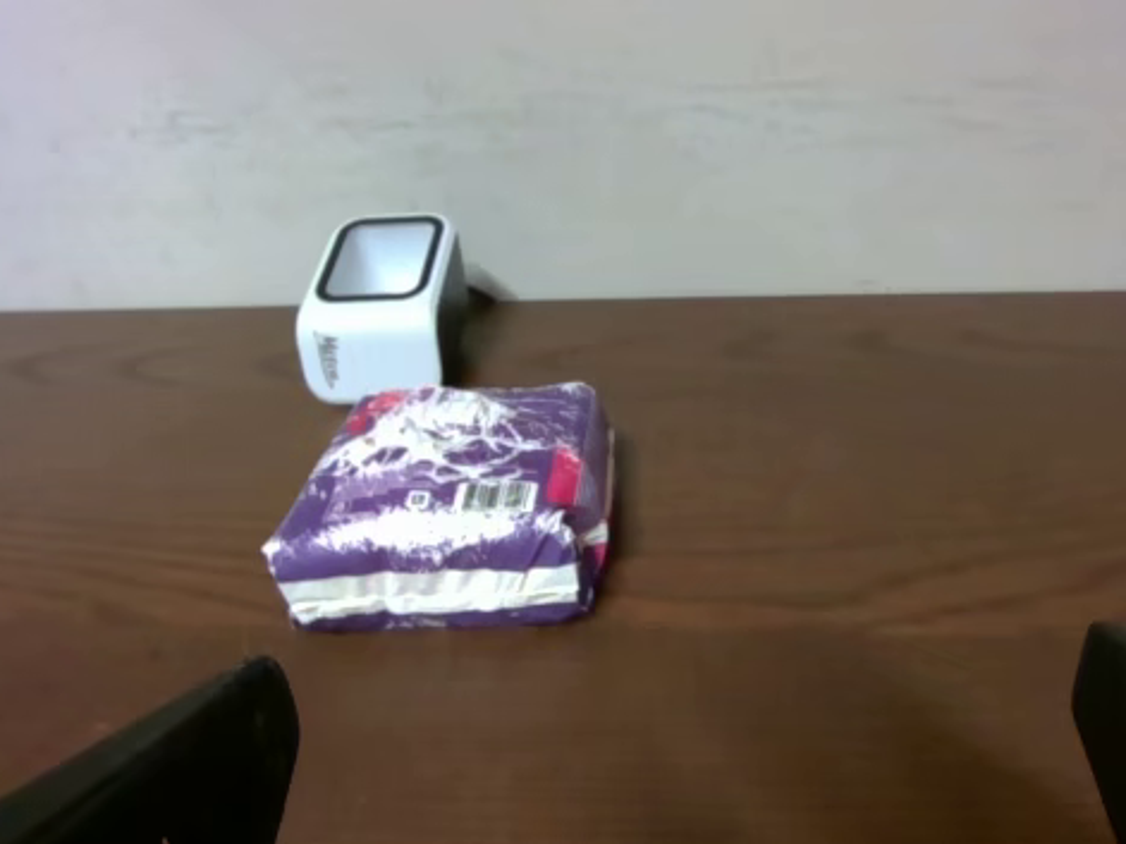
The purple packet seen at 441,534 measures 13 cm across.
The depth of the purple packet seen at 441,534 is 30 cm.
